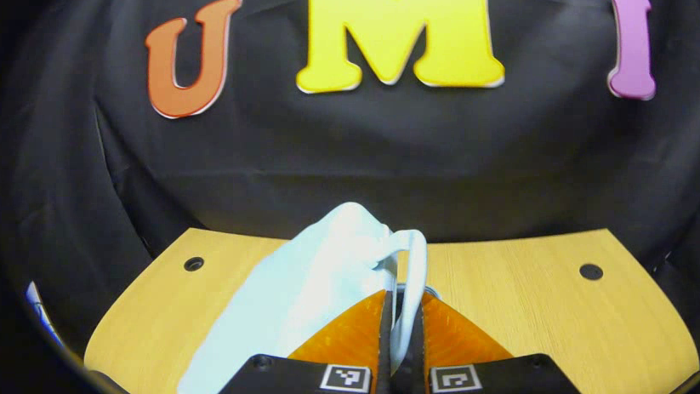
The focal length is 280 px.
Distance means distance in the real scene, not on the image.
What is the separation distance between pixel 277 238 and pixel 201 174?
0.819 ft

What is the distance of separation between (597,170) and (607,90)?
18.5 cm

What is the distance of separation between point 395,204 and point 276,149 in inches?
10.00

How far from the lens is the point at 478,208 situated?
0.465m

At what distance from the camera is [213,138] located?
20.65 inches

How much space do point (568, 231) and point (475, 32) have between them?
50.5 centimetres

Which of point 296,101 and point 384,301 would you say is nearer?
point 384,301

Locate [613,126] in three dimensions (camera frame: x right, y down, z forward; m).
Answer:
(0.481, -0.146, 0.311)

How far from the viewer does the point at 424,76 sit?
37.0 cm

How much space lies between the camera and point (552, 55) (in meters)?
0.293

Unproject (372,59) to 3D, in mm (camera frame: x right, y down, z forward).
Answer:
(25, -243, 378)

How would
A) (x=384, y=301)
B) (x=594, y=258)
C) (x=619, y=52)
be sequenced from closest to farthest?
1. (x=384, y=301)
2. (x=619, y=52)
3. (x=594, y=258)

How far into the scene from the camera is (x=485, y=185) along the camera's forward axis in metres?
0.436

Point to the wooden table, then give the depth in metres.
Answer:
(547, 311), 0.343 metres

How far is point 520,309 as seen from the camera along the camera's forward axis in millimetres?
370

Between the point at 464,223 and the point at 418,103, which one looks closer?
the point at 418,103

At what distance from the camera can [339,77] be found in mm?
405

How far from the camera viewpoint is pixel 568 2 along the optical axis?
0.759 feet
